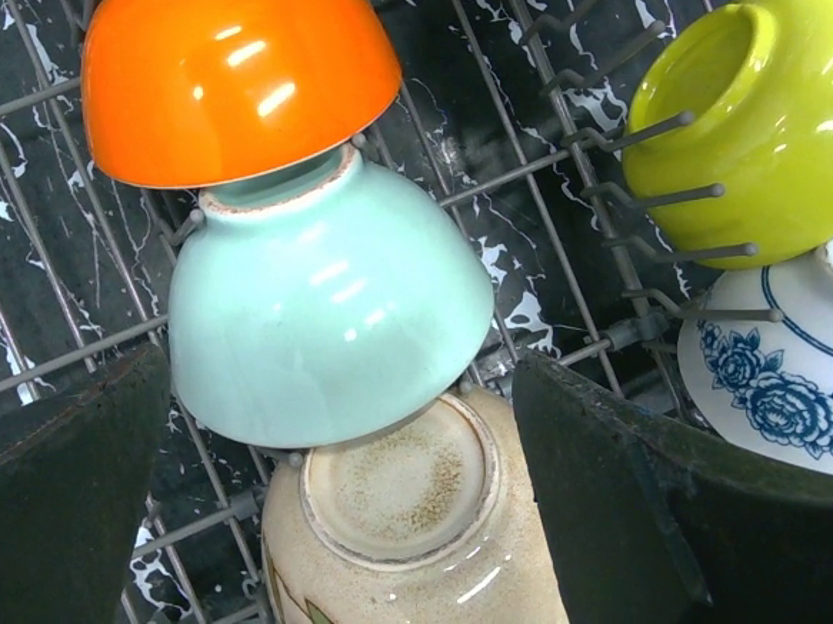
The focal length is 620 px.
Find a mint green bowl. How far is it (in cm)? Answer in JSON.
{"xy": [332, 294], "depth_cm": 18.0}
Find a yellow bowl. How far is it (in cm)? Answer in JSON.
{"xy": [812, 70], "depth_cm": 18.7}
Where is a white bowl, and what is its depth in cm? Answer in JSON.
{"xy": [829, 389], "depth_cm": 19.0}
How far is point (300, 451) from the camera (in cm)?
18.9
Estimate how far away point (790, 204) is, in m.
0.198
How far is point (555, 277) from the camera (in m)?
0.322
